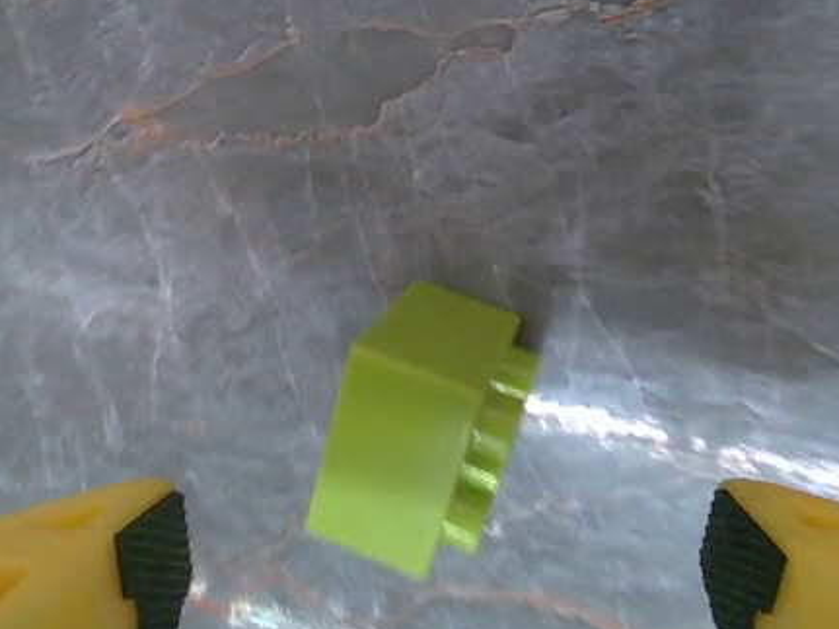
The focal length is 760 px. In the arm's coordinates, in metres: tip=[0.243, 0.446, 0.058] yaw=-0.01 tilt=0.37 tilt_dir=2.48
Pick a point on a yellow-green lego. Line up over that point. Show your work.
Yellow-green lego: pixel (415, 429)
Where the gripper would land: (463, 476)
Offset right in the picture ≈ -0.007 m
Offset up in the picture ≈ 0.006 m
Picture right, in the arm's axes = (cos(yaw), sin(yaw)) = (cos(-0.01), sin(-0.01)) = (1.000, -0.010)
Picture up, in the arm's axes = (-sin(yaw), cos(yaw)) = (0.010, 1.000)
Move = offset right × picture right + offset up × picture up = -0.007 × (1.000, -0.010) + 0.006 × (0.010, 1.000) = (-0.007, 0.006) m
Goal = tip + move = (0.243, 0.446) + (-0.007, 0.006) = (0.236, 0.452) m
Length of the move = √((-0.007)² + 0.006²) = 0.009 m
Lined up before moving (within 0.02 m)? 0.009 < 0.02, so yes
